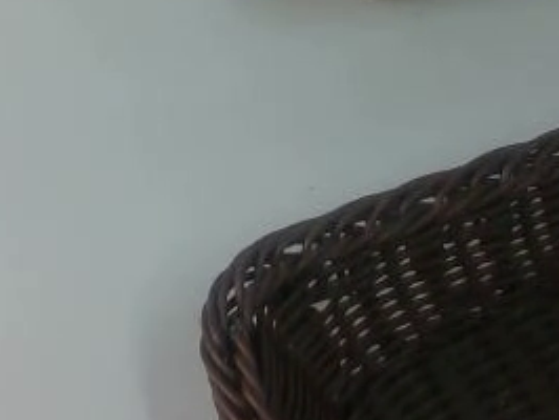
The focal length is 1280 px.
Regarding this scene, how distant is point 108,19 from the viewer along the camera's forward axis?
0.514 meters

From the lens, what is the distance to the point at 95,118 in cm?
48.9

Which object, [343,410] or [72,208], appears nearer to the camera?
[343,410]

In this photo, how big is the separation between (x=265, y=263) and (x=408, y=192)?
0.167 ft

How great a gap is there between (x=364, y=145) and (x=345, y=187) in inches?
0.78

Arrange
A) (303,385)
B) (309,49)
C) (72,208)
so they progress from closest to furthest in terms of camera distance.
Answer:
(303,385), (72,208), (309,49)

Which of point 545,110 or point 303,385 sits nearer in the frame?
point 303,385

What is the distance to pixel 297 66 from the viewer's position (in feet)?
1.641

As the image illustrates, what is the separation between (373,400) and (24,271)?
0.132 metres

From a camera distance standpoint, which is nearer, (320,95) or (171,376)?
(171,376)

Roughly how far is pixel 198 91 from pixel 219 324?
5.55 inches

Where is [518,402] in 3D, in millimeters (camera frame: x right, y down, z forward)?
(78, 63, 418)

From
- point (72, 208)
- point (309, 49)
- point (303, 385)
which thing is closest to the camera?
point (303, 385)

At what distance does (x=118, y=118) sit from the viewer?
0.489 meters

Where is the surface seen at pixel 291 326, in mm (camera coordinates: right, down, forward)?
(4, 36, 398)

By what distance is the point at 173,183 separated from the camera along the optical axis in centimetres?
47.4

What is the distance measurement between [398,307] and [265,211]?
7.3 cm

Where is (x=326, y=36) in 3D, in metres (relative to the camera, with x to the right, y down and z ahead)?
(0.019, -0.069, 0.507)

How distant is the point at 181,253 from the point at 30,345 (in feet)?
0.199

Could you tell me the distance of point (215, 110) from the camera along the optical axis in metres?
0.490

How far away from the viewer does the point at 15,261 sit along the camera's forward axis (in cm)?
45.9

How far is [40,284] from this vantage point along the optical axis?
1.490ft

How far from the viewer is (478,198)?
0.401 metres
